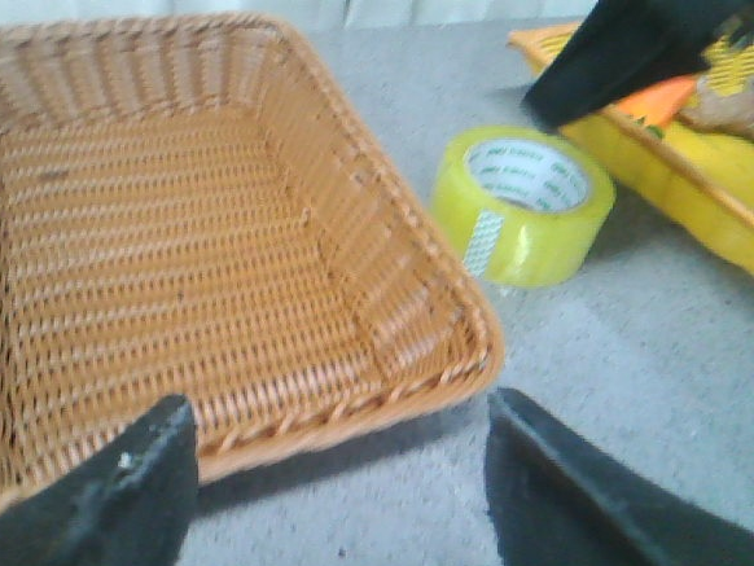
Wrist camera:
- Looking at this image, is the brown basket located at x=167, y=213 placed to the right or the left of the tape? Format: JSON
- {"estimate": "left"}
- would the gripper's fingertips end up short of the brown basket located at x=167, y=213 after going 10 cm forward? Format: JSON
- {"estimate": true}
